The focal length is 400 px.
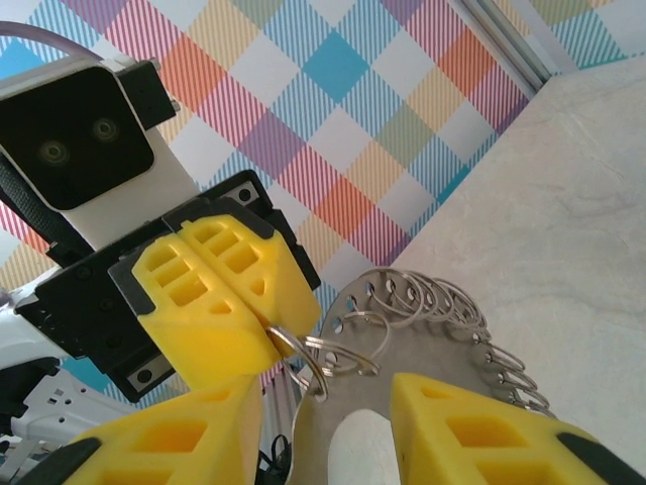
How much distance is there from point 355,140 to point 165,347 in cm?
65.3

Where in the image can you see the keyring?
[476, 325]

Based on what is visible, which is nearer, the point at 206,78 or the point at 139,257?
the point at 139,257

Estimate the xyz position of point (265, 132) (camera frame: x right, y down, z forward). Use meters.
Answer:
(-0.090, -0.192, 0.687)

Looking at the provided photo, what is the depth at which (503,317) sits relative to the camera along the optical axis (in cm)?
43.7

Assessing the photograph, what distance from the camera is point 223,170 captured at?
2.256ft

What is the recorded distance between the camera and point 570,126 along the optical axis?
55.9cm

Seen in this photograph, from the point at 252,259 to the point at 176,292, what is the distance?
0.025m

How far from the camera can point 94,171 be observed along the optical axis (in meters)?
0.141

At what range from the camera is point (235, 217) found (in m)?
0.144

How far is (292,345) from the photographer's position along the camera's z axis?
104 millimetres

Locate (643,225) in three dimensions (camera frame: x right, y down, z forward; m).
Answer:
(0.310, -0.017, 0.374)

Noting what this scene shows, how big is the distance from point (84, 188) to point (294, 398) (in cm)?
61.2

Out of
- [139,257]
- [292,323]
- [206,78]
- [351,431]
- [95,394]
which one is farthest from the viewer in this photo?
[206,78]

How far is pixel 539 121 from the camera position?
2.071 ft

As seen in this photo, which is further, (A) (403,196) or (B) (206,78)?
(A) (403,196)

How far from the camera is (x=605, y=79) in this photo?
567 mm

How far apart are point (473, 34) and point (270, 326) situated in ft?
2.596
